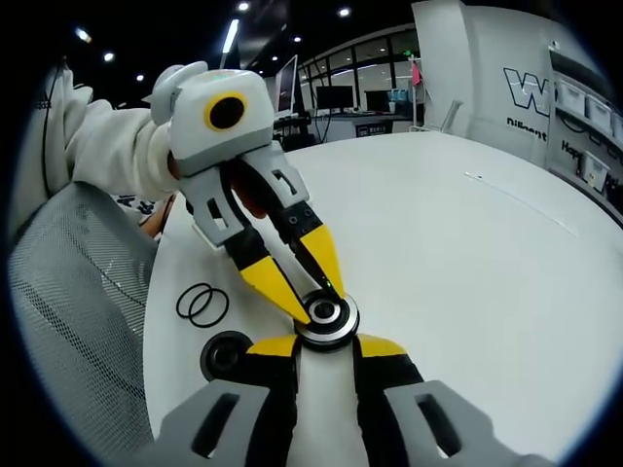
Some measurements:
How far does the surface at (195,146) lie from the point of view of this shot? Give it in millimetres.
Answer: 99
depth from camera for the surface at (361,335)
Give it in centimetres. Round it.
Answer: 11
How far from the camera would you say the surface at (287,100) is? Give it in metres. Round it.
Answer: 0.65
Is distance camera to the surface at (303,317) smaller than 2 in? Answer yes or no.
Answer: No
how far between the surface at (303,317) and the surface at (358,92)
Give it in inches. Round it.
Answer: 175
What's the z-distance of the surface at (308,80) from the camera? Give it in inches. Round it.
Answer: 158
